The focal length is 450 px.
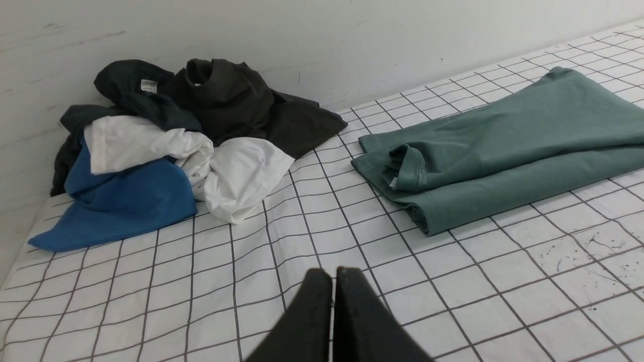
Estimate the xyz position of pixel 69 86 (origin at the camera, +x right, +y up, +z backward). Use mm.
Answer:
(-397, 157, -713)

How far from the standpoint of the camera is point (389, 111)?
78.3cm

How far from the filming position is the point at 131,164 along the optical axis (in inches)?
24.53

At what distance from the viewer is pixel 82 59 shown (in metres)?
0.699

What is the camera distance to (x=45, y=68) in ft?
2.269

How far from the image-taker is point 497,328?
37.1 centimetres

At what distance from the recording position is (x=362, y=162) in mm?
620

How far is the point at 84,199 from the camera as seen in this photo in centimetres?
68.1

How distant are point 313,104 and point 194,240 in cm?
29.8

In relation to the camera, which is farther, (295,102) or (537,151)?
(295,102)

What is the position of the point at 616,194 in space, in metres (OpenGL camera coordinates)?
(0.305, -0.009, -0.477)

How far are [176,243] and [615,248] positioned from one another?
0.476 metres

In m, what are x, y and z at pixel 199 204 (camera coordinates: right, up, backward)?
(-0.173, -0.025, -0.634)

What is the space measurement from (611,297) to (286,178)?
16.08 inches

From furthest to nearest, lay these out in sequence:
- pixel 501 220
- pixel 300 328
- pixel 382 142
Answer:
pixel 382 142
pixel 501 220
pixel 300 328

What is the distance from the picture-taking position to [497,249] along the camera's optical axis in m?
0.445

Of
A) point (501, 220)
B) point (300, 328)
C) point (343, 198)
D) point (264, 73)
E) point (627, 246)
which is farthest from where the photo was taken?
point (264, 73)

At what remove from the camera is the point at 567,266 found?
16.16 inches

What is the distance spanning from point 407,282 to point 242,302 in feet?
0.538

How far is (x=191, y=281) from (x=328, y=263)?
0.507 ft

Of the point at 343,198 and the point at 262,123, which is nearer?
the point at 343,198

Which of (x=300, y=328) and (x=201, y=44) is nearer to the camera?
(x=300, y=328)

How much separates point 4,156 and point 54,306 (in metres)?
0.360
